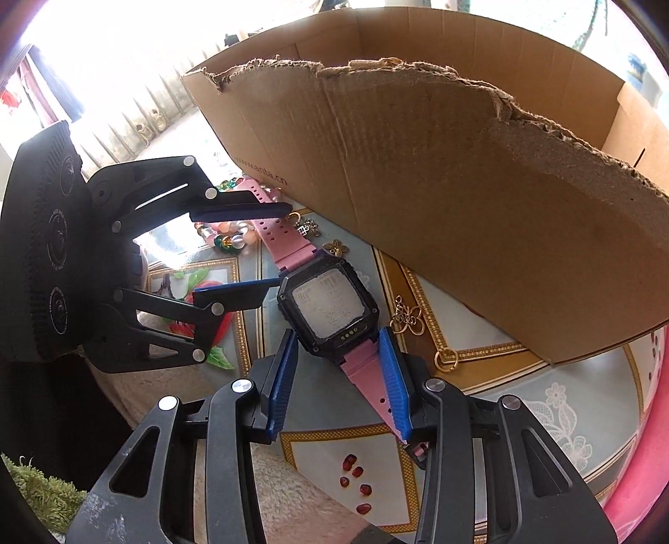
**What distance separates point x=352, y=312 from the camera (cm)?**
13.5 cm or so.

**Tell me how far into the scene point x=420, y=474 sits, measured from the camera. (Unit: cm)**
Roughly 10.3 cm from the viewpoint.

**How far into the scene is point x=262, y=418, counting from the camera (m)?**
It's 0.067 m away.

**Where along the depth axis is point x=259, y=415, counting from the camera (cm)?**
About 6.8 cm from the camera.

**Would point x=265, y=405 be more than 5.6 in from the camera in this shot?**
No.

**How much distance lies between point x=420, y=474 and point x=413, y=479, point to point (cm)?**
Looks like 0.5 cm.

